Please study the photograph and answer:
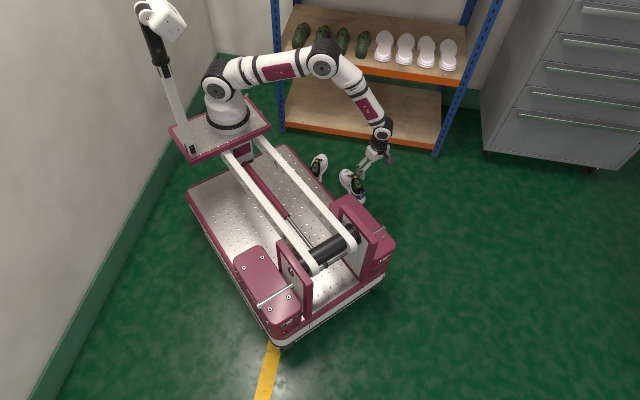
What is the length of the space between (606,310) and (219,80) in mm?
1869

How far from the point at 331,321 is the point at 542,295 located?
0.953m

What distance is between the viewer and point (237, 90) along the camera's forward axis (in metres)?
1.472

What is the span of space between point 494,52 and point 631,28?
721mm

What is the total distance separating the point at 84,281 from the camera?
60.05 inches

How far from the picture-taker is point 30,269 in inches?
49.07

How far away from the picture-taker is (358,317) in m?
1.666

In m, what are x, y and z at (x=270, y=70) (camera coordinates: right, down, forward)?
(-0.161, -0.422, 1.281)

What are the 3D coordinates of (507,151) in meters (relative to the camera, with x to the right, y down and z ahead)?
(0.977, -0.253, 2.049)

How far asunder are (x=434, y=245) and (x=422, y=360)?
53.9 centimetres

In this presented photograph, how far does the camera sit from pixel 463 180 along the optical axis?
2.110 meters

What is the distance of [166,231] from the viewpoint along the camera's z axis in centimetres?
186.8

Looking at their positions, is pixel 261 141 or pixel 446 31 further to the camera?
pixel 446 31

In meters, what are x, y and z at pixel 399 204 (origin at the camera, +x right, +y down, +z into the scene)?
(0.406, 0.023, 2.006)

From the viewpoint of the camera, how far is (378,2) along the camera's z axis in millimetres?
2016

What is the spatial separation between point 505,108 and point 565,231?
0.688 meters

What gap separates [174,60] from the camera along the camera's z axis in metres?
1.932

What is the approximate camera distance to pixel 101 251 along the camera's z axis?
1602 mm

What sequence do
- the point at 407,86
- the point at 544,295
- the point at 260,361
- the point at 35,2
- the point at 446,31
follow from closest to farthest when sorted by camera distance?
the point at 35,2
the point at 260,361
the point at 544,295
the point at 446,31
the point at 407,86

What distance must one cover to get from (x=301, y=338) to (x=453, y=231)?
89.6 cm

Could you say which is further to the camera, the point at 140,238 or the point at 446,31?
the point at 446,31

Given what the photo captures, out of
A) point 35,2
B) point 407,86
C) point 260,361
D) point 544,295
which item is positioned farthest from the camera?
point 407,86

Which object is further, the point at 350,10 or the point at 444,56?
the point at 350,10
